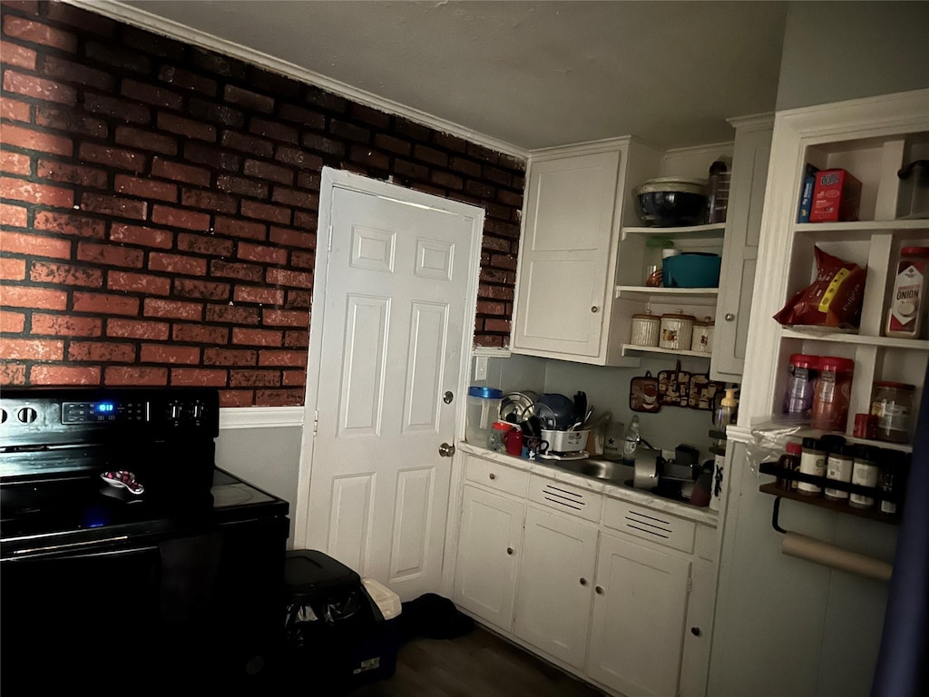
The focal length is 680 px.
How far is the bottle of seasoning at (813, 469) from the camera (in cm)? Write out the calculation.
Endpoints: (815, 438), (809, 494)
Actual span ≈ 14.0 cm
Span in pixels = sqrt((815 - 809)^2 + (494 - 438)^2) = 56 px
Depth = focal length * actual span / span in pixels = 680 * 14.0 / 56 = 170.0 cm
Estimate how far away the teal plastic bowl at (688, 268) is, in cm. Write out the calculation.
Endpoints: (662, 270), (720, 270)
Actual span ≈ 25.0 cm
Span in pixels = 720 - 662 = 58 px
Depth = focal length * actual span / span in pixels = 680 * 25.0 / 58 = 293.1 cm
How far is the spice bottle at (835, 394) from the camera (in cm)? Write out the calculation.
Endpoints: (838, 357), (828, 431)
Actual span ≈ 19.9 cm
Span in pixels = sqrt((838 - 828)^2 + (431 - 357)^2) = 75 px
Depth = focal length * actual span / span in pixels = 680 * 19.9 / 75 = 180.4 cm
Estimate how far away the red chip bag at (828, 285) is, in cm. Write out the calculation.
Endpoints: (773, 317), (860, 317)
Actual span ≈ 22.6 cm
Span in pixels = 860 - 773 = 87 px
Depth = focal length * actual span / span in pixels = 680 * 22.6 / 87 = 176.6 cm
